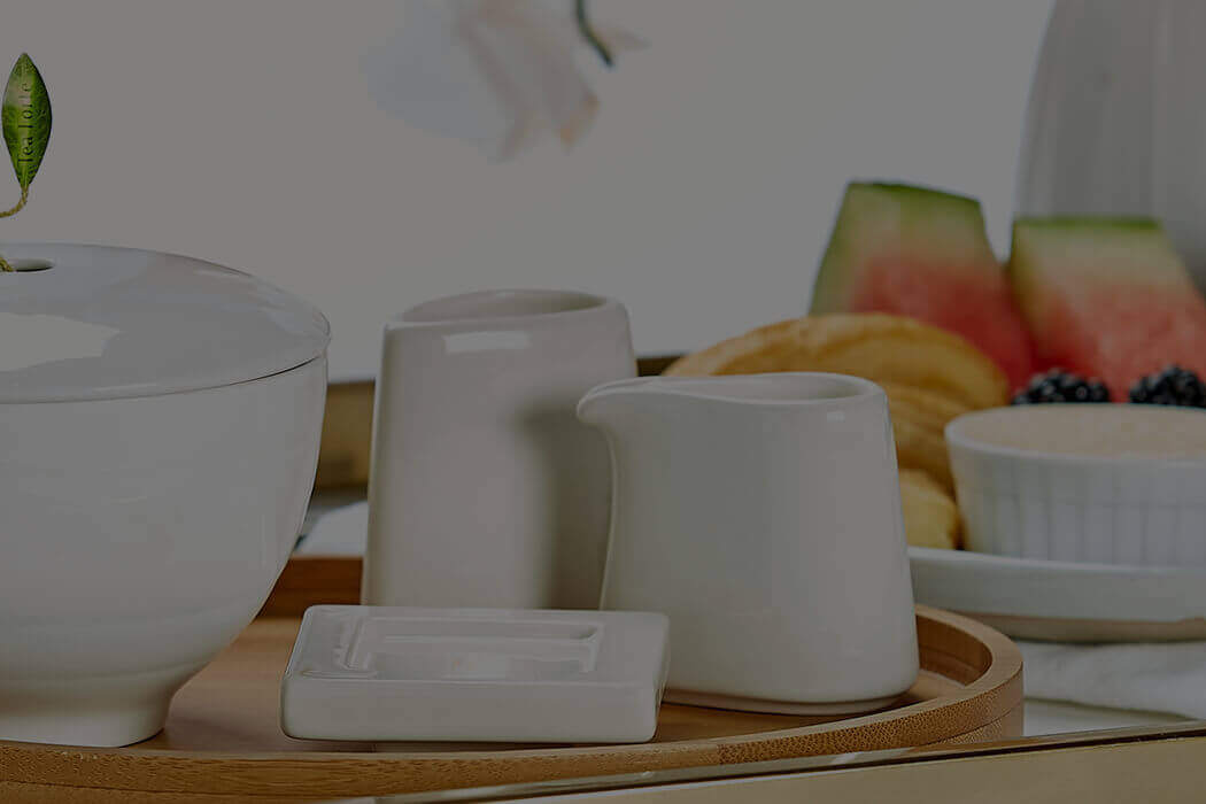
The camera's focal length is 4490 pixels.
What's the distance from my viewpoint to the white rectangular dish, in m? Digits only.
=> 0.725
Compute the norm of the vector from the small white cup at pixel column 1125, row 485 to the white rectangular dish at pixel column 473, row 677. (in m) Digits only.
=> 0.210
how far away is the surface at column 141, row 332 from the surface at column 813, row 627
(in m) Digits only.
=> 0.130
distance from the surface at column 590, row 687 to the surface at column 1193, row 102, in m? Digits only.
=> 0.455
The surface at column 141, row 332 is it farther from camera than the small white cup at pixel column 1125, row 485? True or false?
=> false
Out of the surface at column 1193, row 102 and the surface at column 590, row 687, which is closer in?
=> surface at column 590, row 687
